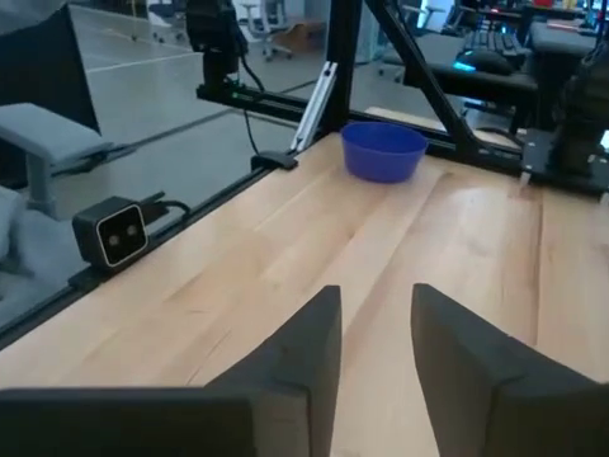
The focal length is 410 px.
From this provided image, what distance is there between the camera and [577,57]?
0.787 metres

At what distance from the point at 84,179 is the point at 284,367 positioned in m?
2.556

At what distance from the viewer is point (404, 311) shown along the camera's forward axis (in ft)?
1.108

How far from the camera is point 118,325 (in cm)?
31.5

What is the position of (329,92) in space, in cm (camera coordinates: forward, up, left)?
(64.1, 21.2, -4.0)

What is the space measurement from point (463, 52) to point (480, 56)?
2.72 inches

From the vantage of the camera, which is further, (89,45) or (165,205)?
(89,45)

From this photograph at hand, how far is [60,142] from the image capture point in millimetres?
721

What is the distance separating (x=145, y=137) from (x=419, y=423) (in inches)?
116.47

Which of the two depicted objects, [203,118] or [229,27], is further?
[203,118]

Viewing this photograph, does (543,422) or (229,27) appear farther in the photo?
(229,27)

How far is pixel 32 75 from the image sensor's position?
1902 mm

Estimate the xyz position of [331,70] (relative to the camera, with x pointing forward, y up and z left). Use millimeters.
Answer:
(636, 243, -43)

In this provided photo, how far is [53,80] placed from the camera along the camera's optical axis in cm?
201.1

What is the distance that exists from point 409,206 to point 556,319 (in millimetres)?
208

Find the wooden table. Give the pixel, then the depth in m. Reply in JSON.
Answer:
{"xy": [357, 268], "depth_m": 0.383}

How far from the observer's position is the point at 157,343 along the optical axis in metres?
0.302

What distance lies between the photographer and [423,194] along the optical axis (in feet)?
1.692
